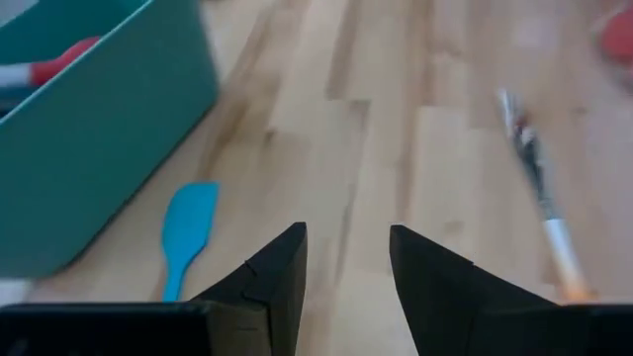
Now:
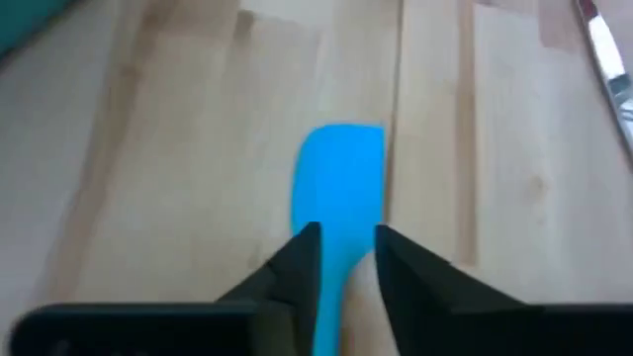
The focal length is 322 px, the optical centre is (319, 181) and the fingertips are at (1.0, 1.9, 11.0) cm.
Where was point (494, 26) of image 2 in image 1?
[433, 119]
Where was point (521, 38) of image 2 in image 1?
[453, 125]
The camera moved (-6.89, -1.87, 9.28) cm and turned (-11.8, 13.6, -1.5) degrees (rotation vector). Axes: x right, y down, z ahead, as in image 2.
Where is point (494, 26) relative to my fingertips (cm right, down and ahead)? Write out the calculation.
In image 1: (433, 119)
Lens distortion: small
Without the rotation = (433, 119) rotated by (11.8, -13.6, 1.5) degrees = (359, 54)
Shift in x = 359 - 494 = -135 px
Pixels from centre = 359 - 319 = 40 px
Depth = (focal length × move right - pixels from centre × move ahead) / shift = (322 × (-6.89) - 40 × 9.28) / (-135) = (-2218.58 - 371.2) / (-135) = -2589.78 / (-135) = 19.2 cm
Right of the camera ≈ 10.6 cm
Down from the camera ≈ -9.4 cm
From the fingertips = (right, down, depth) - fingertips = (10.6, -9.4, 19.2) - (1.0, 1.9, 11.0) = (9.6, -11.3, 8.2) cm
Between the fingers? no
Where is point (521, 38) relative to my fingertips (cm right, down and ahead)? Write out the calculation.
In image 1: (453, 125)
Lens distortion: small
Without the rotation = (453, 125) rotated by (11.8, -13.6, 1.5) degrees = (377, 62)
Shift in x = 377 - 521 = -144 px
Pixels from centre = 377 - 319 = 58 px
Depth = (focal length × move right - pixels from centre × move ahead) / shift = (322 × (-6.89) - 58 × 9.28) / (-144) = (-2218.58 - 538.24) / (-144) = -2756.82 / (-144) = 19.1 cm
Right of the camera ≈ 12.2 cm
Down from the camera ≈ -8.7 cm
From the fingertips = (right, down, depth) - fingertips = (12.2, -8.7, 19.1) - (1.0, 1.9, 11.0) = (11.2, -10.6, 8.1) cm
Between the fingers? no
